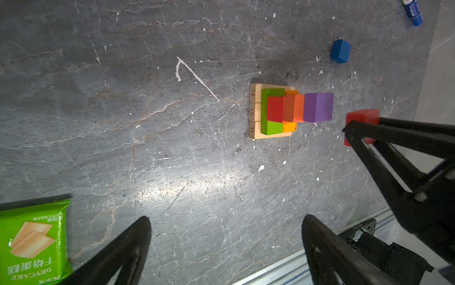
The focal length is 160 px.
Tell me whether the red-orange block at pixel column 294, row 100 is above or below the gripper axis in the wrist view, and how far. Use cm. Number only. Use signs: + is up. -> 4.1
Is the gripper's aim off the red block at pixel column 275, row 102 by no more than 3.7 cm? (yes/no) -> no
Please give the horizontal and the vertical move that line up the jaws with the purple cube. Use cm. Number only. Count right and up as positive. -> [9.9, 3.6]
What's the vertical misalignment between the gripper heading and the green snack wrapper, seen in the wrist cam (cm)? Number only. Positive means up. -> -6.9
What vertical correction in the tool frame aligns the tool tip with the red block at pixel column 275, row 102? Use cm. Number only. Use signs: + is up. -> 3.2
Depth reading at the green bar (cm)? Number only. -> 22.5
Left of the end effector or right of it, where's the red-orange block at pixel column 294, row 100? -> right
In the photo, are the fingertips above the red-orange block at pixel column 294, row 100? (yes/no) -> no
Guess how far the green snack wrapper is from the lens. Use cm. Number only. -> 14.7
